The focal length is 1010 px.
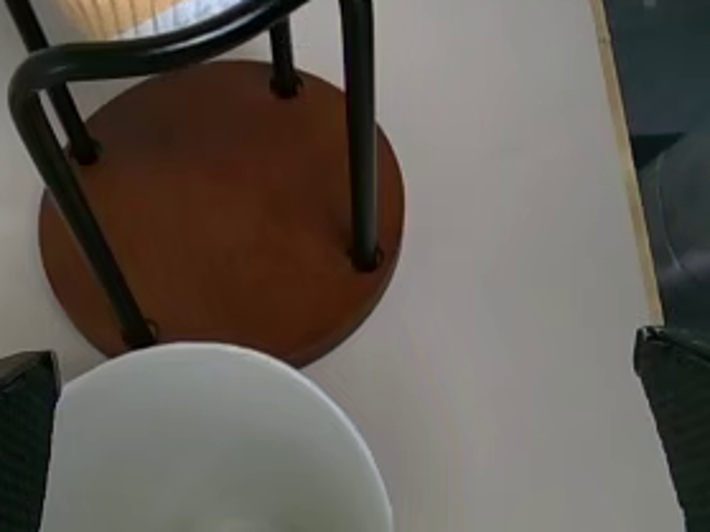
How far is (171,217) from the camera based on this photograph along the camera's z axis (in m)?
0.279

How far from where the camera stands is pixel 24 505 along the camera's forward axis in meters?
0.090

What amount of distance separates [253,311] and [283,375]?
3.58 inches

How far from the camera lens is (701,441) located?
9.8 cm

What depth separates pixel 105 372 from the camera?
172mm

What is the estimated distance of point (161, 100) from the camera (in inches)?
11.67

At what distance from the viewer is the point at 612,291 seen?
0.280 m

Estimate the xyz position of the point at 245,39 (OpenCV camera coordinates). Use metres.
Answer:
(-0.019, -0.039, 0.172)

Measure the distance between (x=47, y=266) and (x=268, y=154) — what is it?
0.070 meters

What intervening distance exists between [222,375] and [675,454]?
9.6cm

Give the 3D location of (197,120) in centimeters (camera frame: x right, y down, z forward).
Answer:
(-4.7, -4.3, 29.3)

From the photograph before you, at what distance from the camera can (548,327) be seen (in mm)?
275

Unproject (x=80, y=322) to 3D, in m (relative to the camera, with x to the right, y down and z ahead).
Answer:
(-0.074, 0.015, 0.265)

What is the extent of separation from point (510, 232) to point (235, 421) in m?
0.120

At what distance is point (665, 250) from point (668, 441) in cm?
37.7

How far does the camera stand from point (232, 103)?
29.6cm

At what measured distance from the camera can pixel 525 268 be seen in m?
0.283

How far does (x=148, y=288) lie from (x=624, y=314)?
0.418ft
